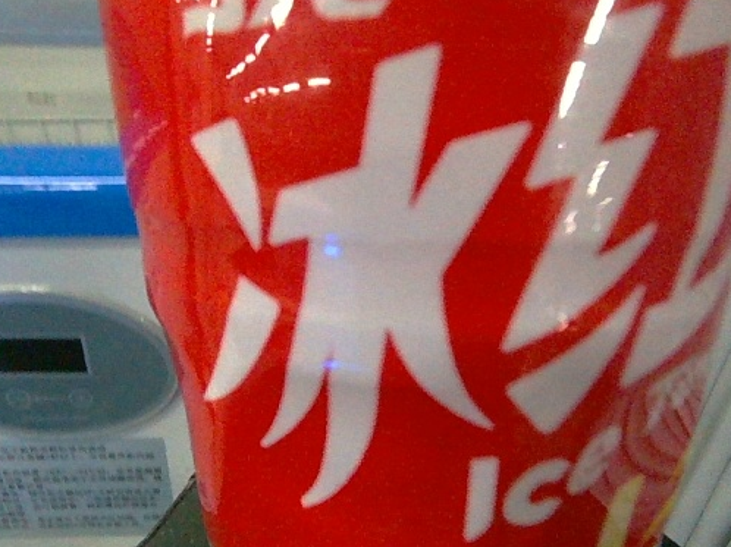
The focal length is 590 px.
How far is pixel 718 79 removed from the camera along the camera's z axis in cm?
6.0

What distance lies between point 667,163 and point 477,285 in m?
0.023

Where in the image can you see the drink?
[449, 286]

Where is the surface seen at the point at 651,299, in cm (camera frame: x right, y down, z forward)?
(3.0, 0.3, 6.4)

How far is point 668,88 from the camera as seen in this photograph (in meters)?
0.058

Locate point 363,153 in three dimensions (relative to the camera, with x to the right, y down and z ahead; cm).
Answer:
(0.0, -1.1, 5.4)

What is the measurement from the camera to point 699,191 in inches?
2.51

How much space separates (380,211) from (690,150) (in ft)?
0.108

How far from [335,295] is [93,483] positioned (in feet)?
0.832

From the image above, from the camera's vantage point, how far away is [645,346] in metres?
0.064

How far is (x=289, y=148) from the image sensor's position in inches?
2.17

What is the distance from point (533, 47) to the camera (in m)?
0.053

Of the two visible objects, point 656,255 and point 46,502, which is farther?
point 46,502

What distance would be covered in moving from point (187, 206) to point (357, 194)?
19 millimetres

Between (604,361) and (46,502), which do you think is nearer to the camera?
(604,361)

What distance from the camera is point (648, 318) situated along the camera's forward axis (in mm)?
64

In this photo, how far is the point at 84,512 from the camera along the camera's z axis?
0.268 m

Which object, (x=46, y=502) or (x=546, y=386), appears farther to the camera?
(x=46, y=502)
